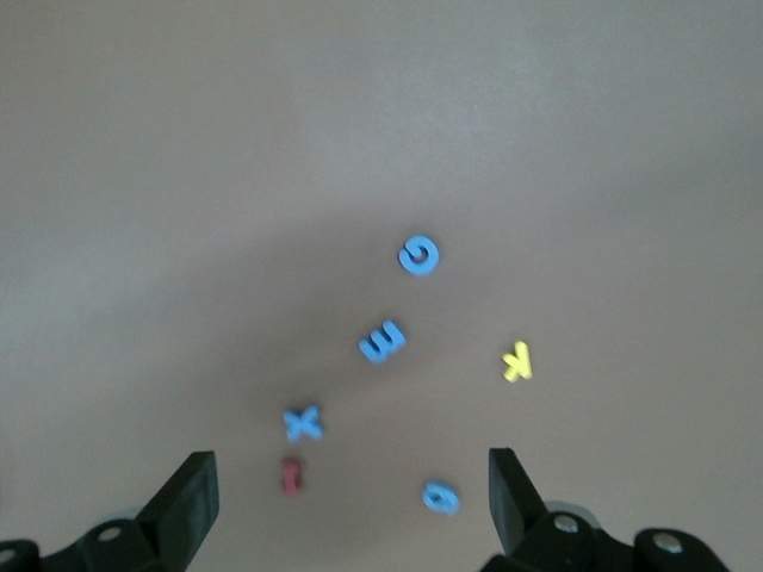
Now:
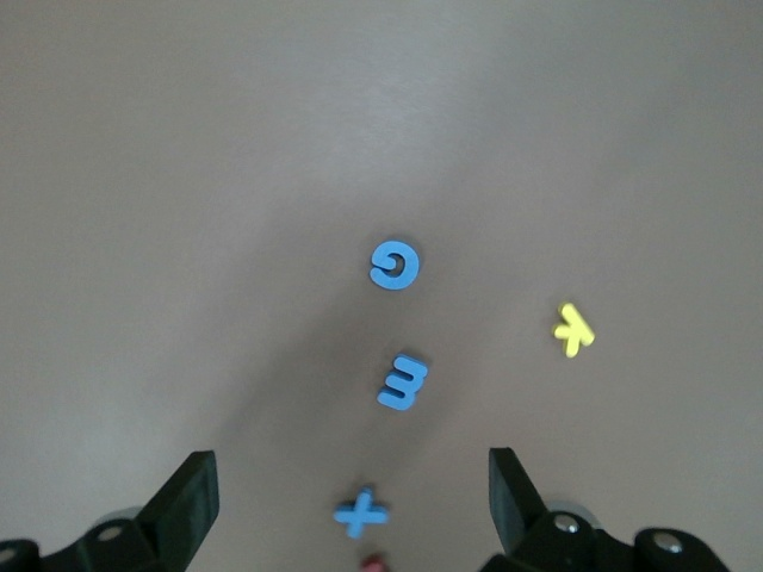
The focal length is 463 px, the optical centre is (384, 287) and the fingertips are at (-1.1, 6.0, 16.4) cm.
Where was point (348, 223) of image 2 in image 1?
[400, 211]
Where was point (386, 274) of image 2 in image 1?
[410, 259]
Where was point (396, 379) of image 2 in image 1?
[379, 335]
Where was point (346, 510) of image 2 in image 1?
[294, 414]
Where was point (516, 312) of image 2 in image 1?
[486, 330]
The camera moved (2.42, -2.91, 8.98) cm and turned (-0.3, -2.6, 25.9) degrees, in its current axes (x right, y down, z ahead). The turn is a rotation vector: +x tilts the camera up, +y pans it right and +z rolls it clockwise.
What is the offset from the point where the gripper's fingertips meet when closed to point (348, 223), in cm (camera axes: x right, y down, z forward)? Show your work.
Match in image 1: (400, 211)
Lens distortion: small
Without the rotation = (400, 211) rotated by (0.3, 2.6, -25.9) degrees = (385, 204)
Disparity in x = 385 - 348 = 37 px
Pixels from centre = 385 - 384 = 1 px
Depth = (focal length * move right - pixels from centre * move ahead) / disparity = (463 * 2.42 - 1 * 8.98) / 37 = (1120.46 - 8.98) / 37 = 1111.48 / 37 = 30.0 cm
Right of the camera = (x - centre x) * depth / focal length = (348 - 384) * 30.0 / 463 = -2.3 cm
Down from the camera = (y - centre y) * depth / focal length = (223 - 287) * 30.0 / 463 = -4.1 cm
From the fingertips = (right, down, depth) - fingertips = (-2.3, -4.1, 30.0) - (-1.1, 6.0, 16.4) = (-1.2, -10.1, 13.6) cm
Between the fingers? no
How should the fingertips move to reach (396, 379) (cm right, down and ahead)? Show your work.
Match in image 1: (379, 335)
Lens distortion: small
Without the rotation = (379, 335) rotated by (0.3, 2.6, -25.9) degrees = (420, 325)
Disparity in y = 325 - 379 = -54 px
Pixels from centre = 325 - 287 = 38 px
Depth = (focal length * move down - pixels from centre * move ahead) / disparity = (463 * (-2.91) - 38 * 8.98) / (-54) = (-1347.33 - 341.24) / (-54) = -1688.57 / (-54) = 31.3 cm
Right of the camera = (x - centre x) * depth / focal length = (396 - 384) * 31.3 / 463 = 0.8 cm
Down from the camera = (y - centre y) * depth / focal length = (379 - 287) * 31.3 / 463 = 6.2 cm
From the fingertips = (right, down, depth) - fingertips = (0.8, 6.2, 31.3) - (-1.1, 6.0, 16.4) = (1.9, 0.2, 14.9) cm
Between the fingers? no
